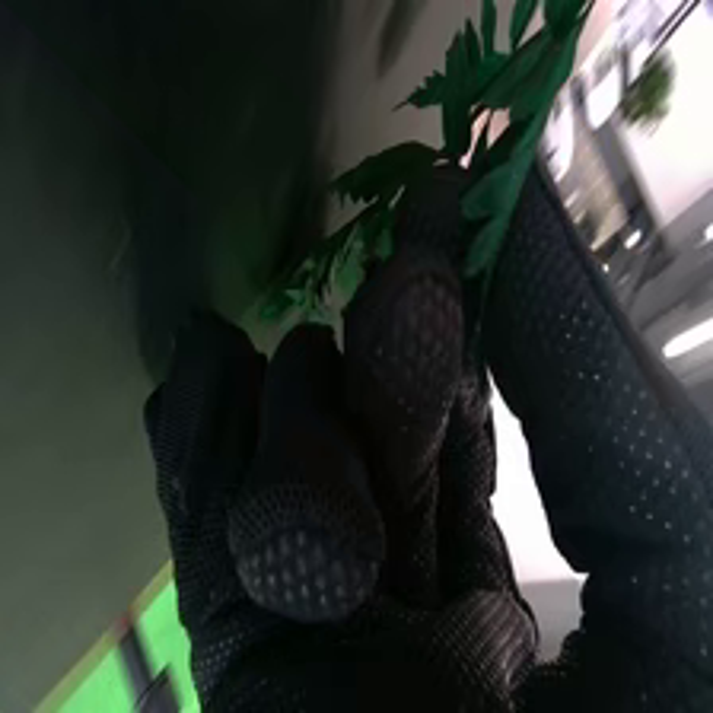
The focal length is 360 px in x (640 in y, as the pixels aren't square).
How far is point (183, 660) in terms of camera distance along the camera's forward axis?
0.40 m
